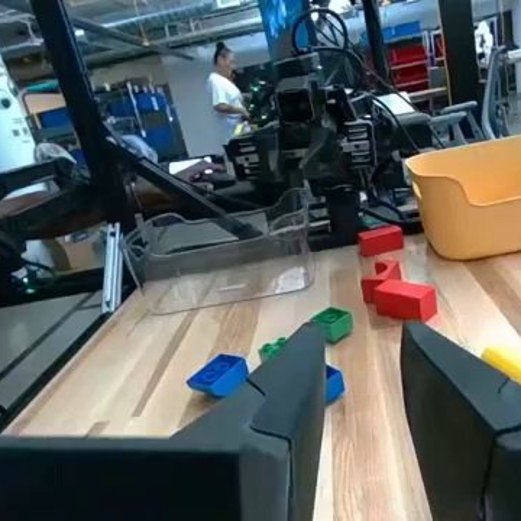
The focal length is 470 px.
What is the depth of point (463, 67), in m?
3.69
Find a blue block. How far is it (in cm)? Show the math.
Location: (219, 377)
Endpoints: (202, 391), (243, 359)
Size in the image = sqrt((243 - 202)^2 + (391 - 359)^2) = 52 px
Actual size: about 4.8 cm
Distance from the camera = focal length * actual size / size in the image = 470 * 4.8 / 52 = 43.4 cm
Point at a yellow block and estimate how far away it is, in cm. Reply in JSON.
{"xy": [513, 362], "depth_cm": 34.9}
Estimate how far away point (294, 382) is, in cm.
7.5
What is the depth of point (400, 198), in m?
0.91
